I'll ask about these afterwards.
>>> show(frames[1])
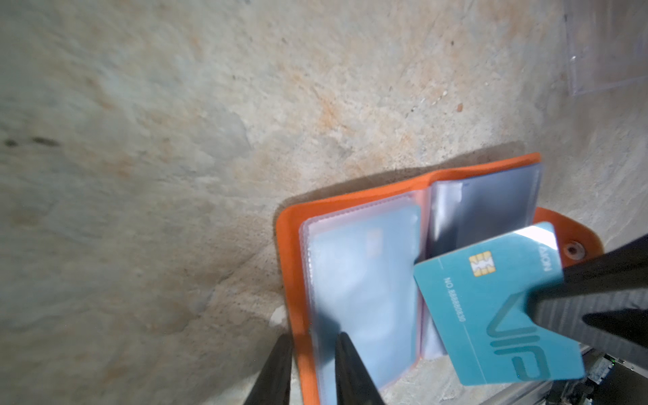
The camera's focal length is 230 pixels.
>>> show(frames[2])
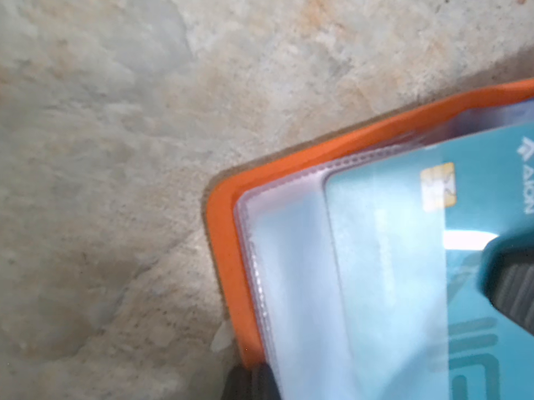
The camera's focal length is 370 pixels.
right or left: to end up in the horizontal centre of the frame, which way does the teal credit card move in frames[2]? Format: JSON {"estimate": "left"}
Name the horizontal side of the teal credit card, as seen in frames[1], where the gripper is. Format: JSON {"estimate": "left"}
